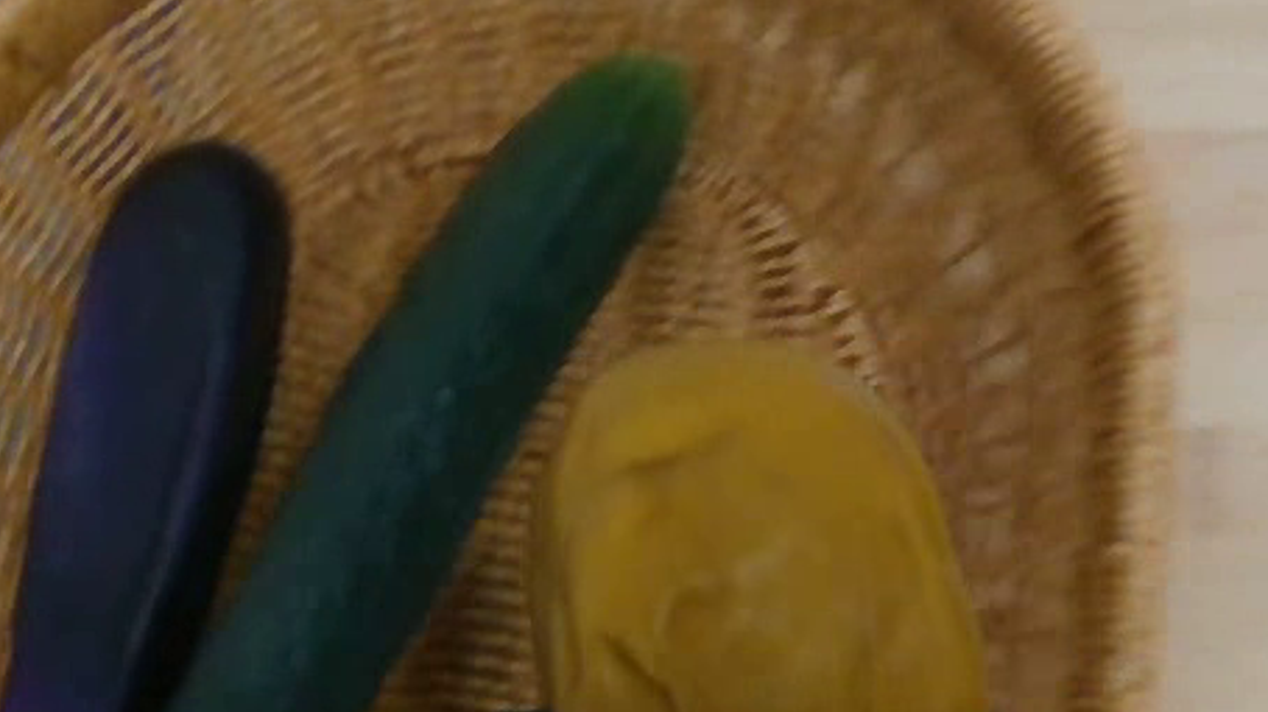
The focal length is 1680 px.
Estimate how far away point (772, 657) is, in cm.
16.1
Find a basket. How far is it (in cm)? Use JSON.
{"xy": [895, 163], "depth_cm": 36.5}
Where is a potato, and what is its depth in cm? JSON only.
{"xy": [769, 679], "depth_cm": 16.0}
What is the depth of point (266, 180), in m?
0.396
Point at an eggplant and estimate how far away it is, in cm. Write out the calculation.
Position in the image: (127, 498)
Endpoints: (26, 539), (213, 585)
Apparent size = √((213 - 26)² + (585 - 539)²) = 193 px
Actual size ≈ 4.3 cm
Distance = focal length · actual size / apparent size = 1680 · 4.3 / 193 = 37.4 cm
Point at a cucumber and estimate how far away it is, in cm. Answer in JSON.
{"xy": [392, 498], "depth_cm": 34.2}
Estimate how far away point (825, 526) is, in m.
0.166
